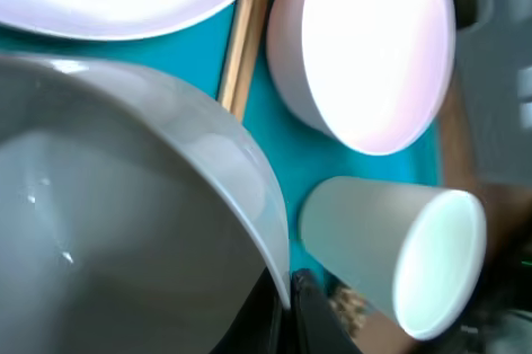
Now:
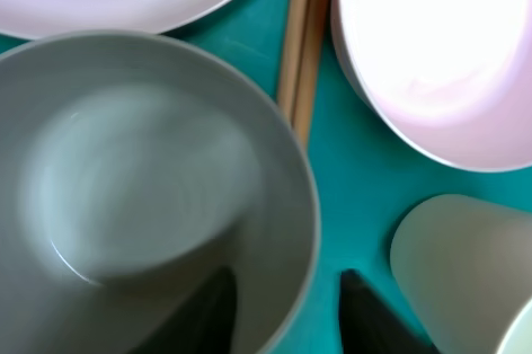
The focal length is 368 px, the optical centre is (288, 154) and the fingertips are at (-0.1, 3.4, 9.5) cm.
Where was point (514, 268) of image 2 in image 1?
[391, 215]
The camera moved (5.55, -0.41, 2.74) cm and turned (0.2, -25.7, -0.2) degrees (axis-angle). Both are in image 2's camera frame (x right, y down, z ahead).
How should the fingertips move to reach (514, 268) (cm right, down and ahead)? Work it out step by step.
In image 1: (391, 215)
Lens distortion: small
Corrected for the turn = (391, 215) rotated by (-0.2, 25.7, 0.2) degrees = (612, 235)
Shift in x = 612 - 514 = 98 px
Pixels from centre = 612 - 288 = 324 px
Depth = (focal length * move right - pixels from centre * move ahead) / shift = (368 * 5.55 - 324 * 2.74) / 98 = (2042.4 - 887.76) / 98 = 1154.64 / 98 = 11.8 cm
Right of the camera = (x - centre x) * depth / focal length = (514 - 288) * 11.8 / 368 = 7.2 cm
Down from the camera = (y - centre y) * depth / focal length = (268 - 154) * 11.8 / 368 = 3.7 cm
Offset = (right, down, depth) - fingertips = (7.2, 3.7, 11.8) - (-0.1, 3.4, 9.5) = (7.3, 0.3, 2.3) cm
Between the fingers? no
